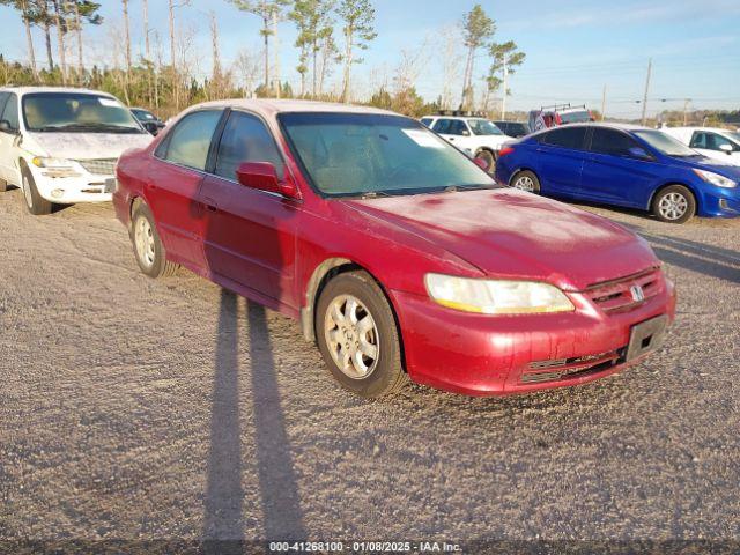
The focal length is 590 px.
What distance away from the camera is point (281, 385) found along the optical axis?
3281mm

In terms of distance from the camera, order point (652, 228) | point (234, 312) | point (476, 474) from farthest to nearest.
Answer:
point (652, 228), point (234, 312), point (476, 474)

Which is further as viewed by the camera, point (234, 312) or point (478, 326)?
point (234, 312)

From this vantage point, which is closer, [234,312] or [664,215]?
[234,312]

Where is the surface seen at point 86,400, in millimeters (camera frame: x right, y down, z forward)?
(-1471, 638, 3055)

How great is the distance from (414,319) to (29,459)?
179 centimetres

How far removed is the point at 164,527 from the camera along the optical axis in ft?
7.08

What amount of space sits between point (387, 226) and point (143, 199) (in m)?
2.83

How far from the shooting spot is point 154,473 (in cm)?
248

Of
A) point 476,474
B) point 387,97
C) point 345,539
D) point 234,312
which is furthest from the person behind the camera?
point 387,97

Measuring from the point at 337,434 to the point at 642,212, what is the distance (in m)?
8.77

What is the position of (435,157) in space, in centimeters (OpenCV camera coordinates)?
(47, -85, 420)

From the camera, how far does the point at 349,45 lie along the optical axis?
130 feet

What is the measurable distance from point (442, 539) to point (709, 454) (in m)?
1.42

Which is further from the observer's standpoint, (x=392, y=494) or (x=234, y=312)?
(x=234, y=312)

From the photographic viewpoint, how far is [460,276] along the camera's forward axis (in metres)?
2.67

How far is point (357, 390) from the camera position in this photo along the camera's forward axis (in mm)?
3127

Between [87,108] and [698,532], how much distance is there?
8.70 metres

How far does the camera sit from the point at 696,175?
28.1 ft

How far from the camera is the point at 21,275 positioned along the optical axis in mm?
5238

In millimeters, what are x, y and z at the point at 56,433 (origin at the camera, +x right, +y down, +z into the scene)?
(-1468, 727, 2758)

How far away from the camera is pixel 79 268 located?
5.48m

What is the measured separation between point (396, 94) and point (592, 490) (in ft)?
107
